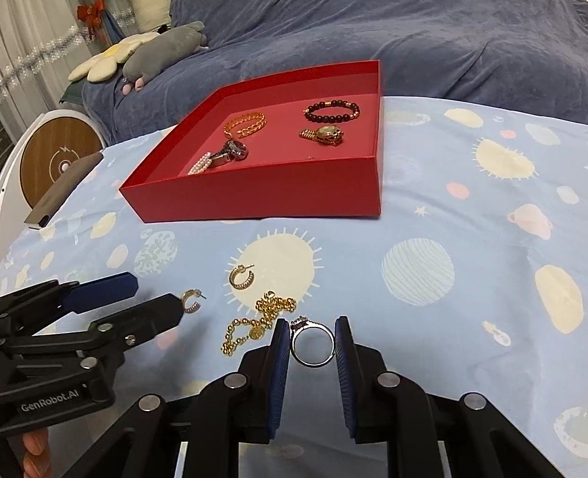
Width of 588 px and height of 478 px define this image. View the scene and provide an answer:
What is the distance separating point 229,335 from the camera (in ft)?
0.55

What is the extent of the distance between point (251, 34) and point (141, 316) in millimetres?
1258

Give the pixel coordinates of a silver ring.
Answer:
(312, 346)

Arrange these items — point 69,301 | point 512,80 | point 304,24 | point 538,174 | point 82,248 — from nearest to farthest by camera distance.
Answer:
point 69,301, point 538,174, point 82,248, point 512,80, point 304,24

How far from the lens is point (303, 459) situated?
108mm

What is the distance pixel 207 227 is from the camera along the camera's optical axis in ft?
0.79

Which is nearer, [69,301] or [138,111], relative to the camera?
[69,301]

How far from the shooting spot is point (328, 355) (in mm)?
143

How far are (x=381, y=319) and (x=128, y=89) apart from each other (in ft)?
4.46

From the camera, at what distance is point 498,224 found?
0.16m

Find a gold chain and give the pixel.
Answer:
(260, 322)

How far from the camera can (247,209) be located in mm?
220

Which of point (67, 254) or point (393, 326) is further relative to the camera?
point (67, 254)

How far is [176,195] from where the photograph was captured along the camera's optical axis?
0.23 m

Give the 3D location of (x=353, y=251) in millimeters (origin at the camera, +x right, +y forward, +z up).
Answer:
(39, 184, -8)

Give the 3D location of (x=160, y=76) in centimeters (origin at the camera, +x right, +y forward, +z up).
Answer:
(-55.4, 94.6, 66.8)

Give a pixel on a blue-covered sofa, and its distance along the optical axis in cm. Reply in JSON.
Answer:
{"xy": [404, 29], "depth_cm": 62.6}

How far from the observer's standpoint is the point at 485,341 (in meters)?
0.12

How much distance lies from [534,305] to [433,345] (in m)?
0.07

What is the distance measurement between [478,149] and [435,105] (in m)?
0.10
